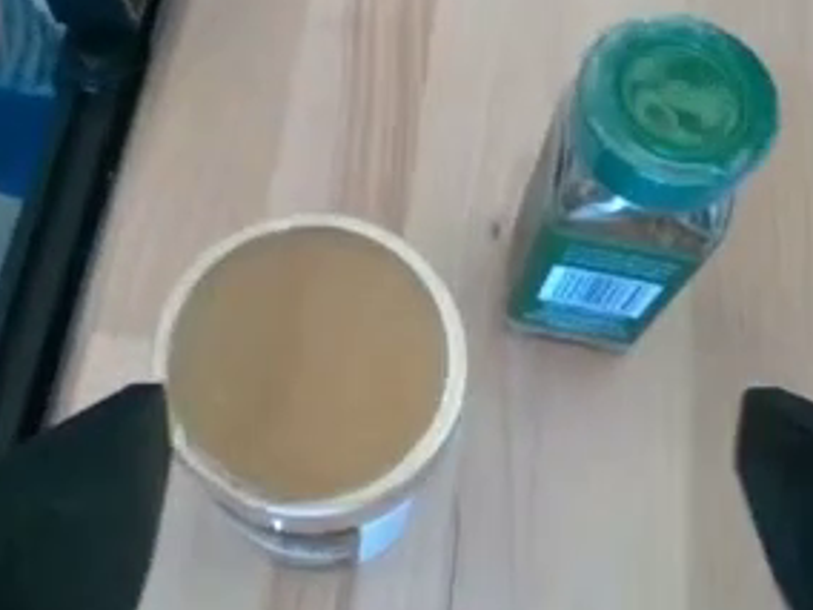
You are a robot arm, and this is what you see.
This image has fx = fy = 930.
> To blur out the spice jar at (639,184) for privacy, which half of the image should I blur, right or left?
right
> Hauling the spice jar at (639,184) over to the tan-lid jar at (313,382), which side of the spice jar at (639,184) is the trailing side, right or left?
right
